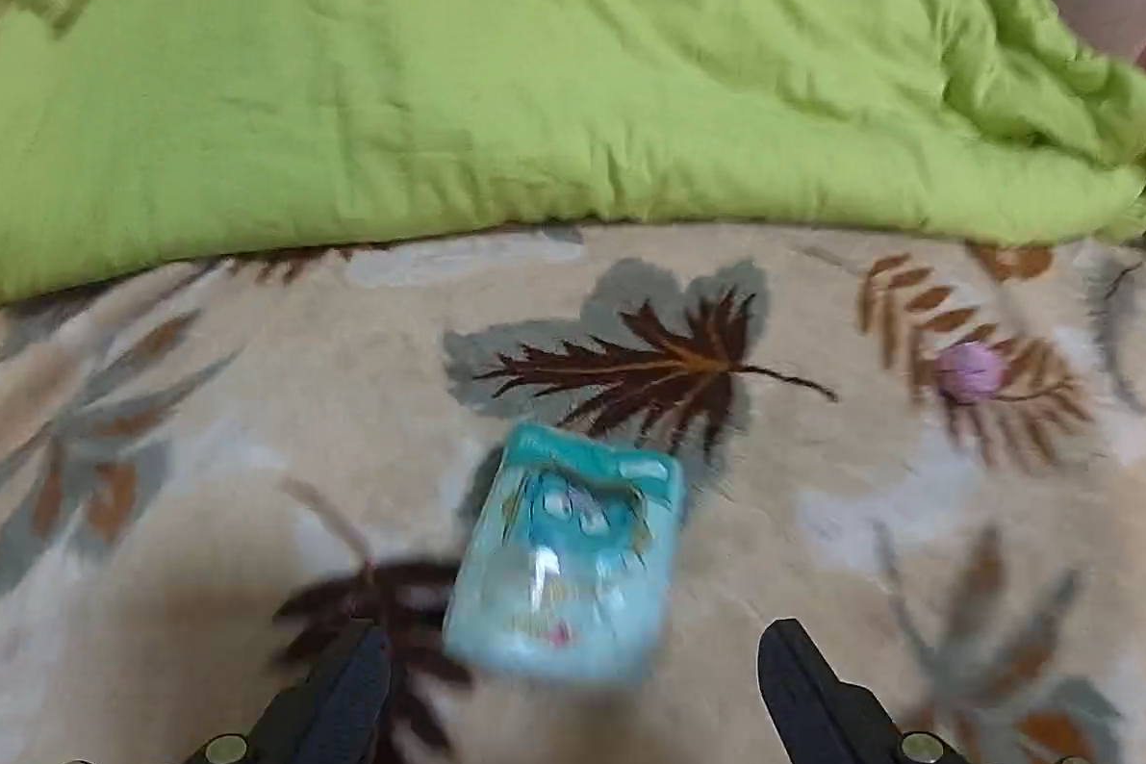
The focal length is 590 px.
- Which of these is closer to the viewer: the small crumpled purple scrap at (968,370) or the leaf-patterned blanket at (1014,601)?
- The leaf-patterned blanket
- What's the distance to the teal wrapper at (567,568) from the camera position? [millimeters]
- About 152 mm
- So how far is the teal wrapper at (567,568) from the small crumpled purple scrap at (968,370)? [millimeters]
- About 196 mm
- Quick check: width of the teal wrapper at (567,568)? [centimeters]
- About 5.6 cm
